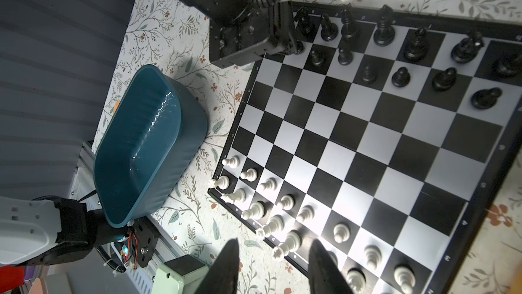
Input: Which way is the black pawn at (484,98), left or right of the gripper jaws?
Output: right
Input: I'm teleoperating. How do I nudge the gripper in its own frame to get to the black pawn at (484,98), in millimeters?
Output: right by 171 millimeters; up by 41 millimeters; forward by 92 millimeters
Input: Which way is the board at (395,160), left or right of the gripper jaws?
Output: right
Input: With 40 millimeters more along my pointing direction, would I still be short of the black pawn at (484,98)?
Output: yes
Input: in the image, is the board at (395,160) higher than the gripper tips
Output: yes
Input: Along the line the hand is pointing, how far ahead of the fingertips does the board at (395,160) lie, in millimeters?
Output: about 102 millimeters
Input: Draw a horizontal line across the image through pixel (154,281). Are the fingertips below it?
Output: no
